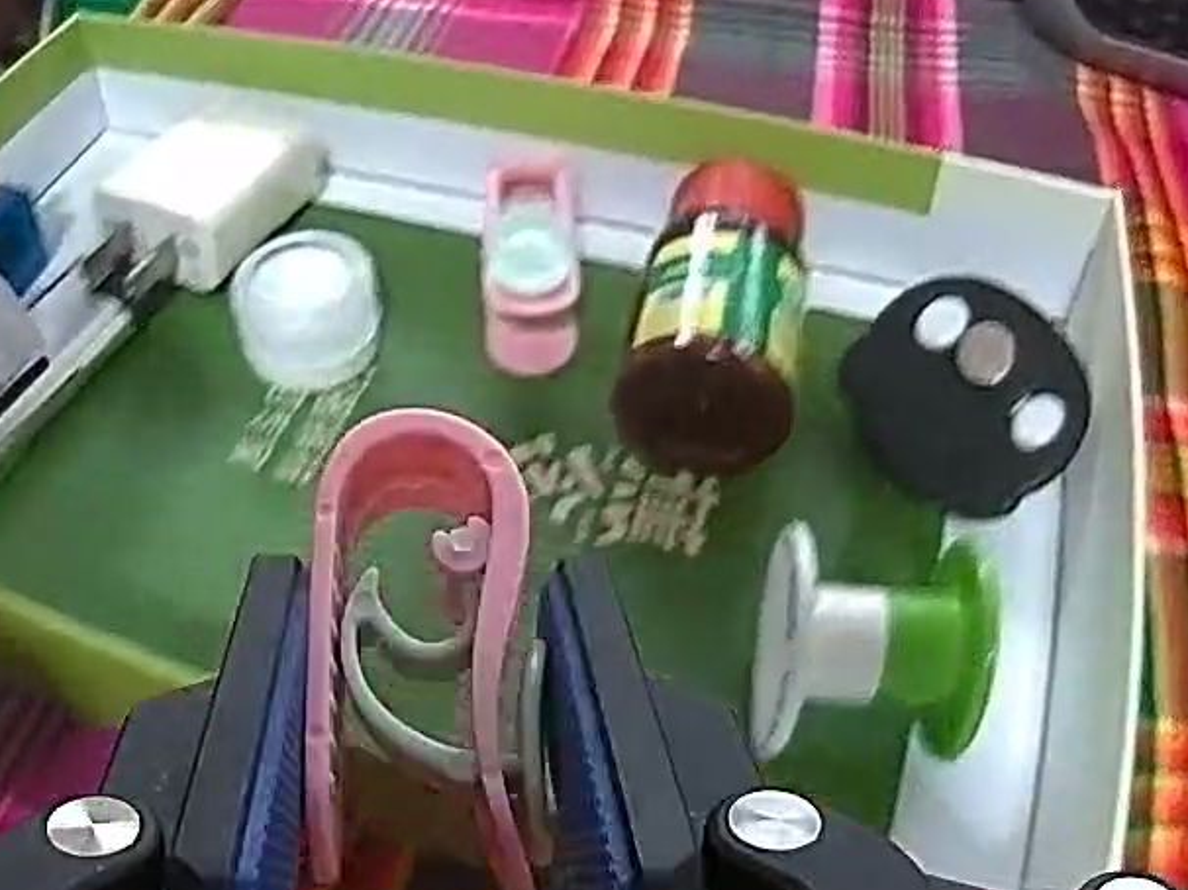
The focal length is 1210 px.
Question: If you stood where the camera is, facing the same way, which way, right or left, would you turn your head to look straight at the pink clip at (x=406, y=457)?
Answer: left

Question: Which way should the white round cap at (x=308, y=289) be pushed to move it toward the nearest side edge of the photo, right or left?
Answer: left

